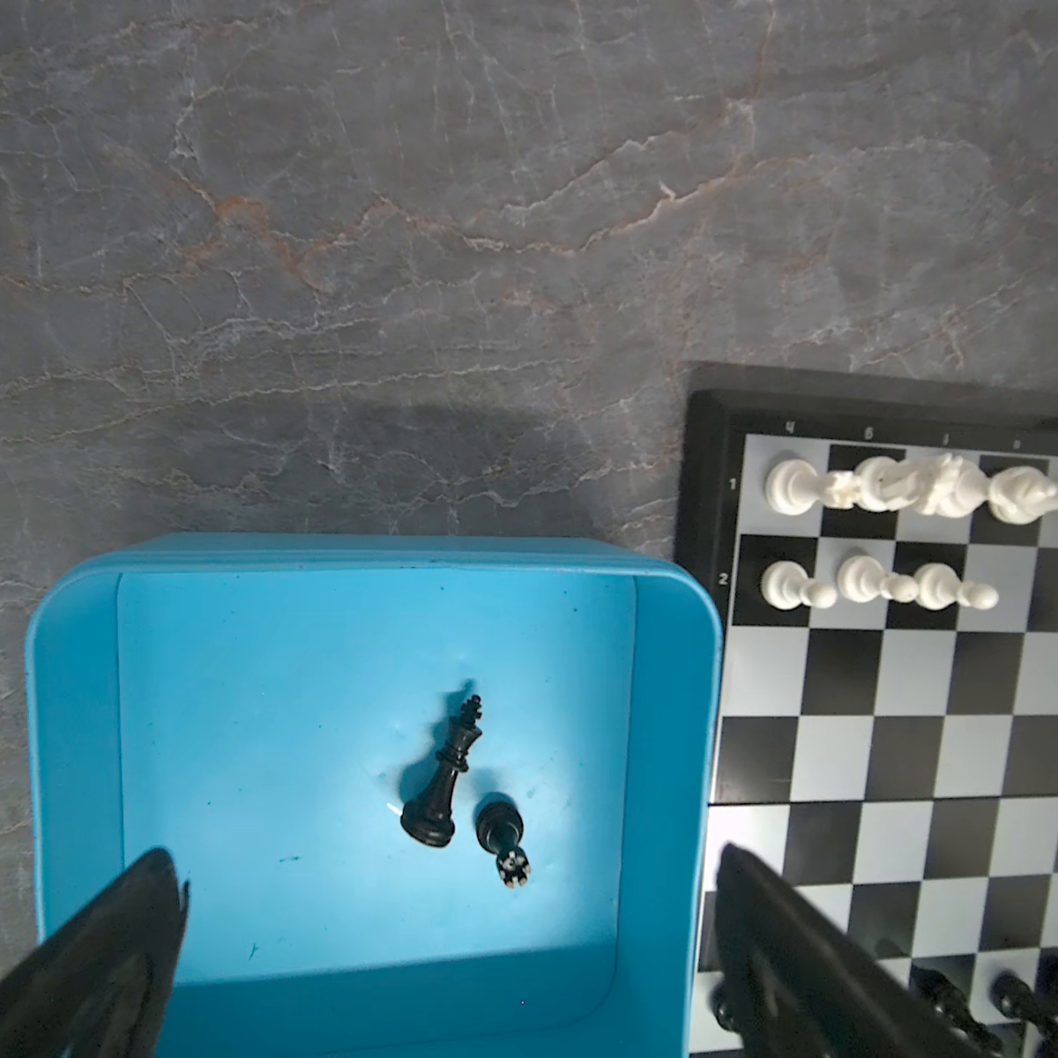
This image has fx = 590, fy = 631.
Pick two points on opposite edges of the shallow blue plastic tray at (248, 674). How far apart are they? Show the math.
Physical size ≈ 18.3 cm
Opposite edges: (33, 792), (703, 801)
Size in the image = √((703 - 33)² + (801 - 792)²) = 670 px
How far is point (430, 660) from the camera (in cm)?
21.4
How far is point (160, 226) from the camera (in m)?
0.19
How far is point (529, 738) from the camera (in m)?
0.22
